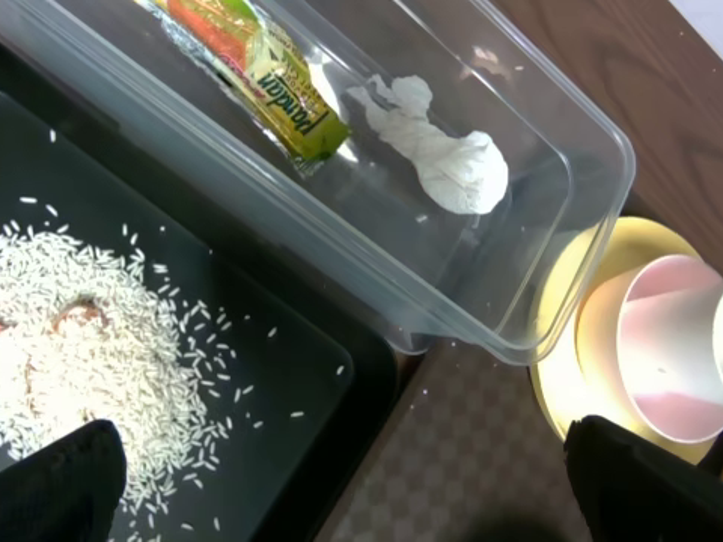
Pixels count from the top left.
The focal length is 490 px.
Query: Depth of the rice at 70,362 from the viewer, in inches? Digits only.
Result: 9.1
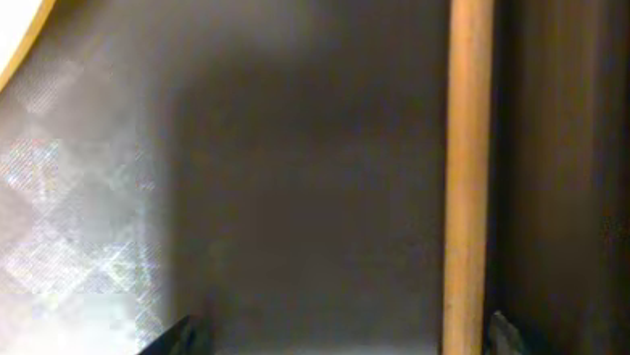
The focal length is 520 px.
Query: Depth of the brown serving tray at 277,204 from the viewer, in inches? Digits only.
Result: 3.8
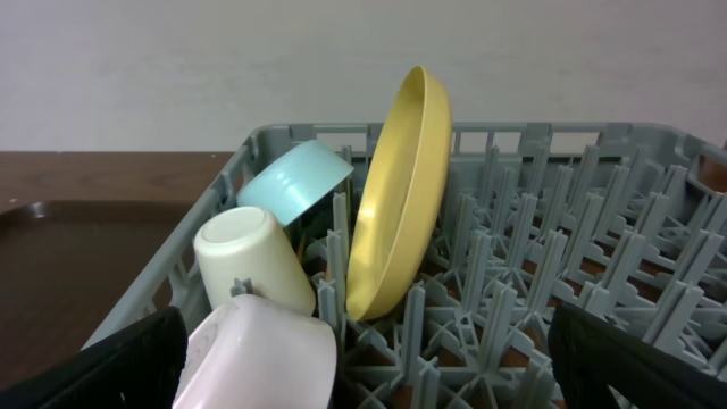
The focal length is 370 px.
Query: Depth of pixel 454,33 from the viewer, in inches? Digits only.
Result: 20.9
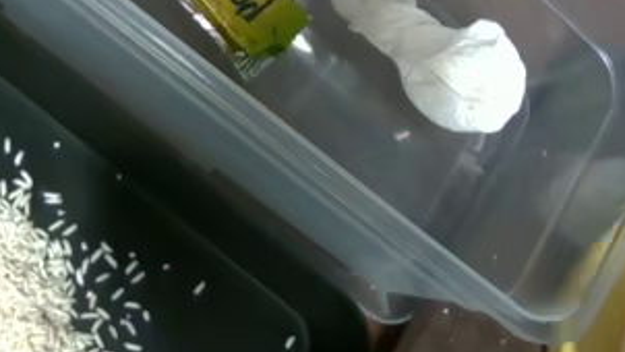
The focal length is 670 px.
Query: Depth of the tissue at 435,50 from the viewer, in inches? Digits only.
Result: 11.4
